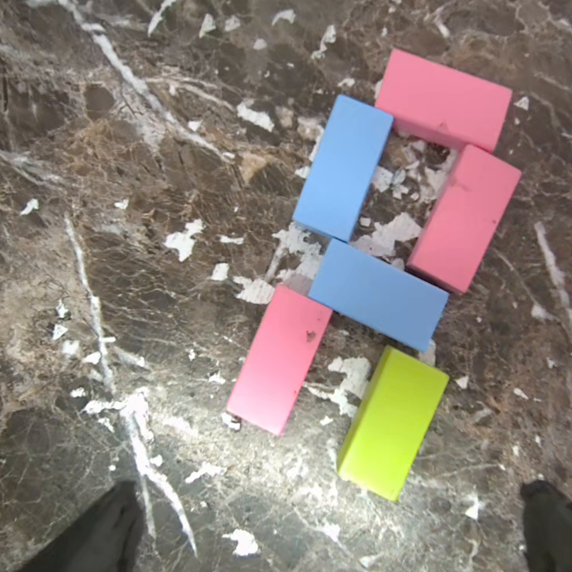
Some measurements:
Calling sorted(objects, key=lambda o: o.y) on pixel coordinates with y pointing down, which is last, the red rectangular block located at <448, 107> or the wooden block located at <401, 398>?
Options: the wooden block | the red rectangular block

the wooden block

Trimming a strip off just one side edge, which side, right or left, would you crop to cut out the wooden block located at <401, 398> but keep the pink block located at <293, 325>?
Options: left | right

right

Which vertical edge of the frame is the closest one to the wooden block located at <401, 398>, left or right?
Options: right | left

right

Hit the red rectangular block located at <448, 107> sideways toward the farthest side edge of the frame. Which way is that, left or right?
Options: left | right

left

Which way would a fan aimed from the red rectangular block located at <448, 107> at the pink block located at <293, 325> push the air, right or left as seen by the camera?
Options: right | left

left

